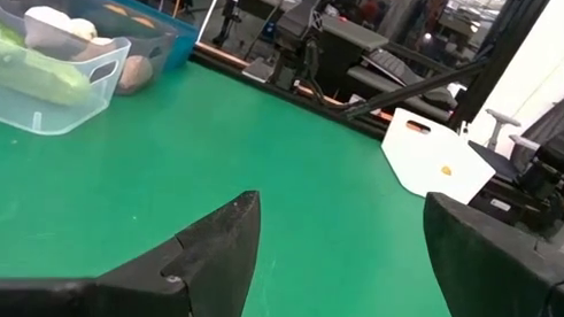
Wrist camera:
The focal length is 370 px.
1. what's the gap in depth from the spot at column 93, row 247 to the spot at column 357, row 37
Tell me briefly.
I'd say 81.0 cm.
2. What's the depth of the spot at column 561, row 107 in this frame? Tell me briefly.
Around 245.8 cm.
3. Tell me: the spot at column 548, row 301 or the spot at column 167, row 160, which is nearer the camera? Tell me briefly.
Closer: the spot at column 548, row 301
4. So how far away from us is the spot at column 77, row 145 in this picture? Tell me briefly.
That's 38.3 cm.
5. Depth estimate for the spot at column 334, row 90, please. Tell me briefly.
Approximately 111.1 cm.
